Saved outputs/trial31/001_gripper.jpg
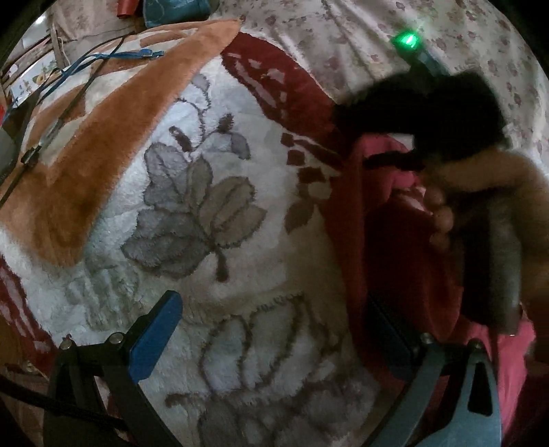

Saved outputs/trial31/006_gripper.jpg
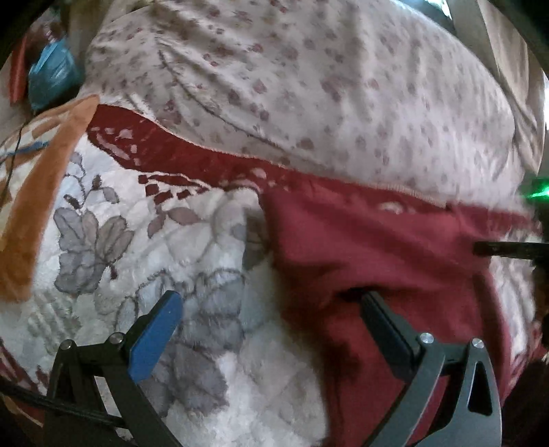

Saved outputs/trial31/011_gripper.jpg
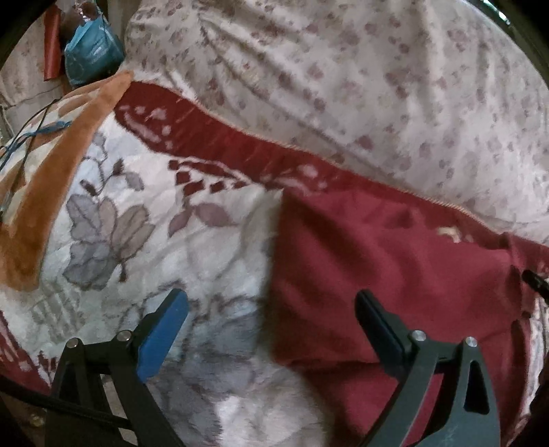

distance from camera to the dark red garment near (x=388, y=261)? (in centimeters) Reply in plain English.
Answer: I'd say 14.0 centimeters.
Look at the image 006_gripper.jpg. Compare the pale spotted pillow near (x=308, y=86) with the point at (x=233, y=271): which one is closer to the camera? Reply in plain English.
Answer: The point at (x=233, y=271), I think.
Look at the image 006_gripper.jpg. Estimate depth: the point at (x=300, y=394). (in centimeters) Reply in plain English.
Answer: Roughly 12.3 centimeters.
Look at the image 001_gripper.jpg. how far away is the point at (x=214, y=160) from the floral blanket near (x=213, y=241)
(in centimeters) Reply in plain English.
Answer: My estimate is 7.7 centimeters.
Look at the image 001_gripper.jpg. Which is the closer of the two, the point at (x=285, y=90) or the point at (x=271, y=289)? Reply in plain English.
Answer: The point at (x=271, y=289), I think.
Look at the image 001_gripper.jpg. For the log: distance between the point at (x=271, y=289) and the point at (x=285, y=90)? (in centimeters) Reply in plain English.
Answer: ~23.1 centimeters
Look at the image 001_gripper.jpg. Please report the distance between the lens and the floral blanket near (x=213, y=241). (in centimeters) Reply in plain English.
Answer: About 16.2 centimeters.
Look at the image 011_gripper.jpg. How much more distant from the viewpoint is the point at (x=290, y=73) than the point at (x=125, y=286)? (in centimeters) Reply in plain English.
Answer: The point at (x=290, y=73) is 12.3 centimeters farther back.
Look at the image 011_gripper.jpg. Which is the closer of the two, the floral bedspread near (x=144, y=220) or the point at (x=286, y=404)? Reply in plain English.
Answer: The closer one is the point at (x=286, y=404).
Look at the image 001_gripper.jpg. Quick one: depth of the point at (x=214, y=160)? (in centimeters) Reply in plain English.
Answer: I'd say 18.4 centimeters.
